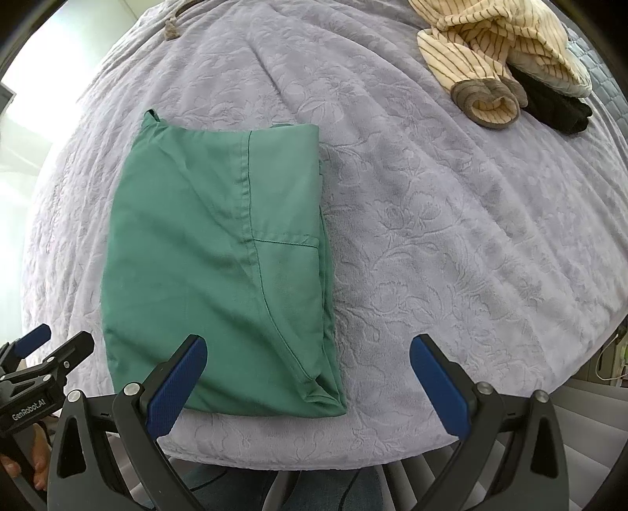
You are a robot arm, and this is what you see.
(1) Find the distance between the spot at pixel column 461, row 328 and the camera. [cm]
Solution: about 23.8 centimetres
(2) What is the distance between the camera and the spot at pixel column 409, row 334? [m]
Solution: about 0.245 metres
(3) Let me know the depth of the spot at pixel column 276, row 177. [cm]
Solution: about 24.6 centimetres
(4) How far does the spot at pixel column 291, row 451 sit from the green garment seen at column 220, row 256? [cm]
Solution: about 23.1 centimetres
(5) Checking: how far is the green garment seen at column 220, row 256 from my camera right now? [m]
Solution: about 0.230 metres
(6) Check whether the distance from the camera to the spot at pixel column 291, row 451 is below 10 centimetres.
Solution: no
